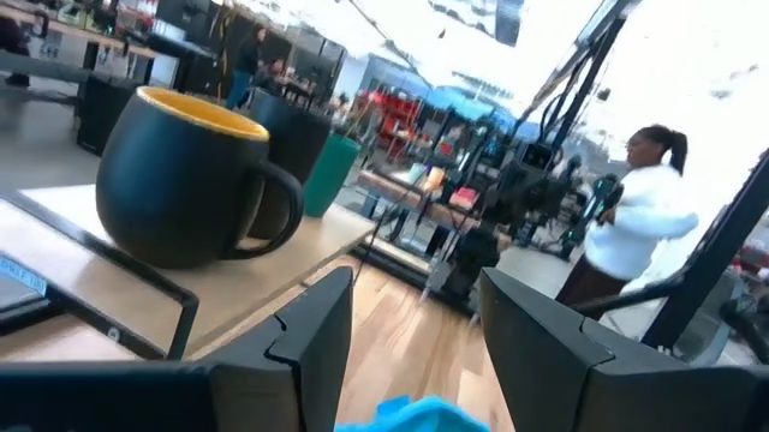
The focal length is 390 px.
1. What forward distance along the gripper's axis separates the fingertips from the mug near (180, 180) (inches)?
5.5 inches from the fingertips.
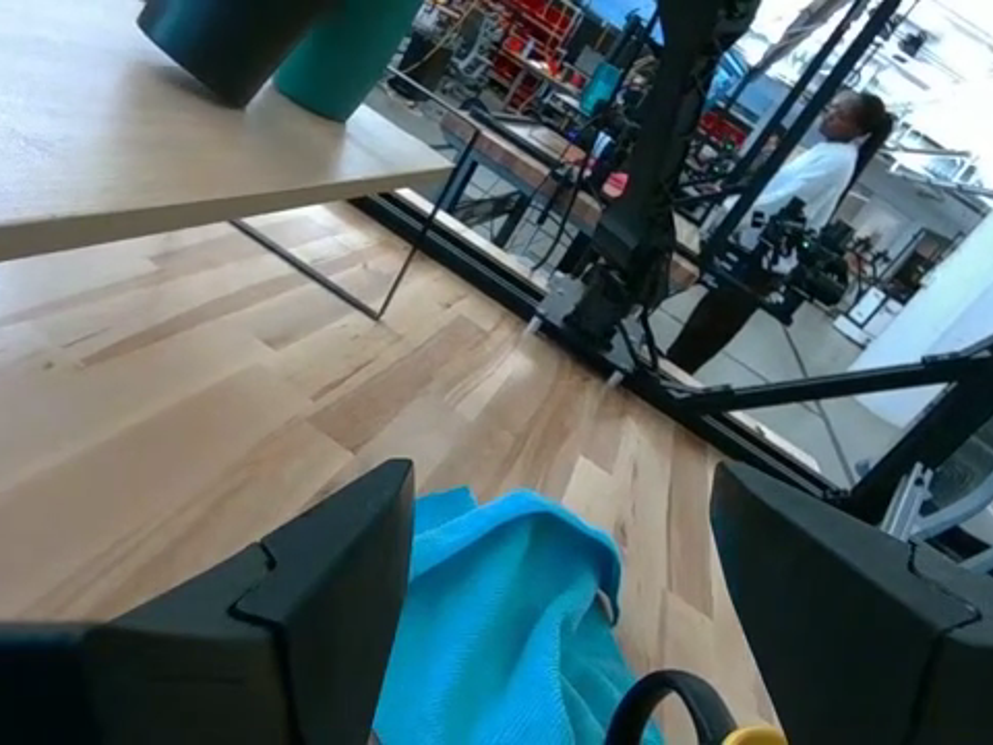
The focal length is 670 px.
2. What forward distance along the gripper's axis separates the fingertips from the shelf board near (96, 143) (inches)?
6.0 inches from the fingertips.
